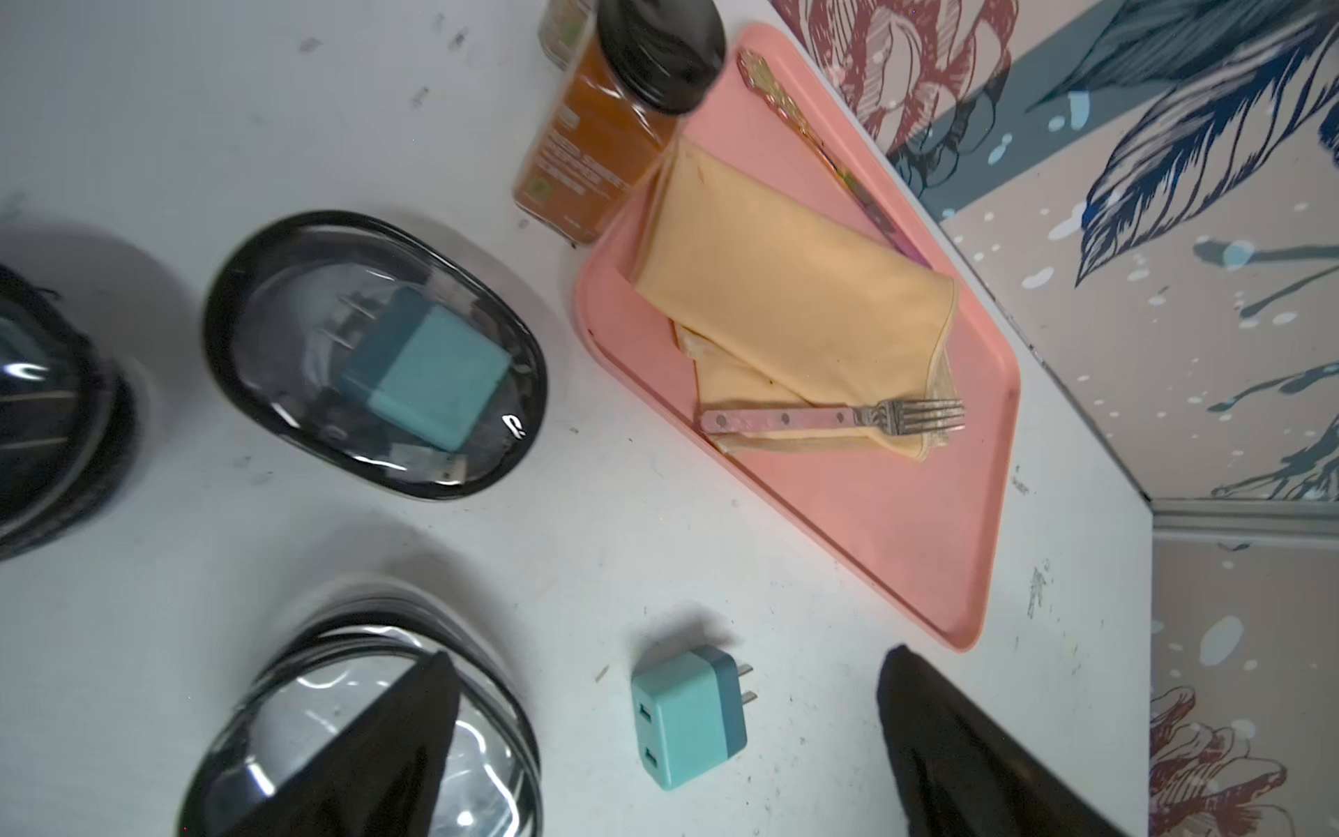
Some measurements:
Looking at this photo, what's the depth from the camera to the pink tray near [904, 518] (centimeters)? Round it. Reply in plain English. The depth of the pink tray near [904, 518] is 34 cm.
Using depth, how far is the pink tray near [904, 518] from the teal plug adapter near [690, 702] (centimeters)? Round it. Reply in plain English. The teal plug adapter near [690, 702] lies at a distance from the pink tray near [904, 518] of about 22 cm.
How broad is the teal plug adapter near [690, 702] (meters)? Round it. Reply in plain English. The real width of the teal plug adapter near [690, 702] is roughly 0.05 m.
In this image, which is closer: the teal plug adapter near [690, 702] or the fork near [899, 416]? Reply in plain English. The nearer to the camera, of the teal plug adapter near [690, 702] and the fork near [899, 416], is the teal plug adapter.
